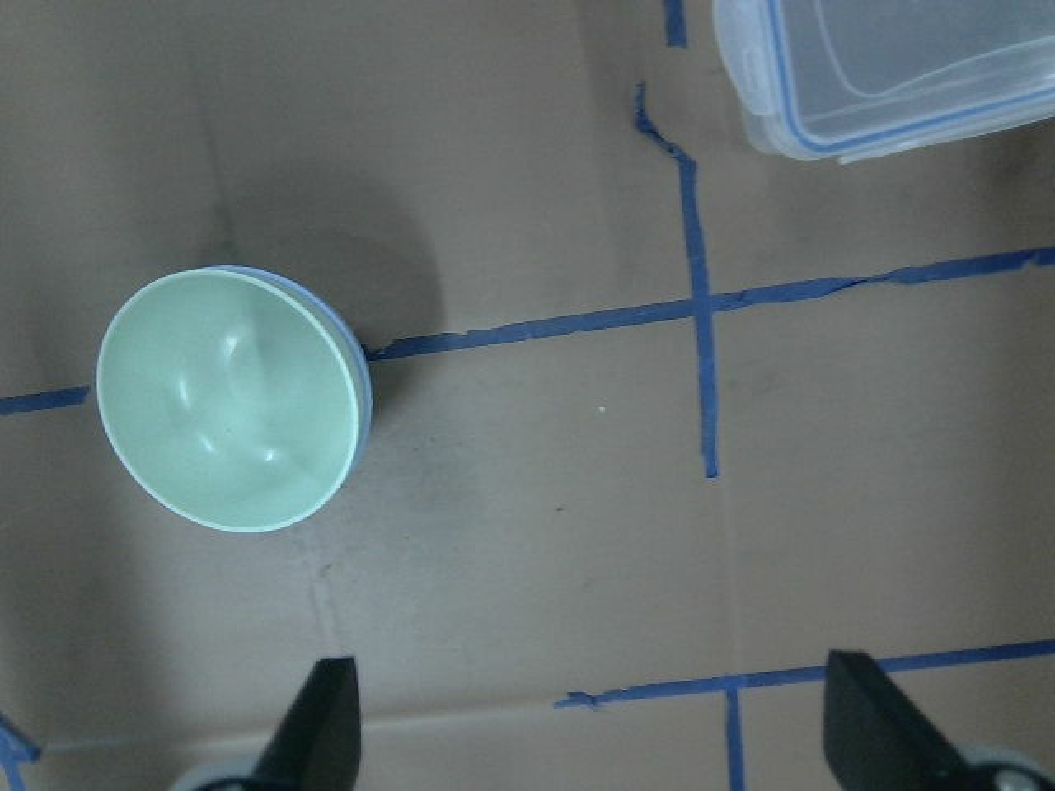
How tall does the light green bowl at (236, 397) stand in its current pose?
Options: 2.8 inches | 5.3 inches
2.8 inches
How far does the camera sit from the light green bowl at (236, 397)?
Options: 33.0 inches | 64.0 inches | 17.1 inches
17.1 inches
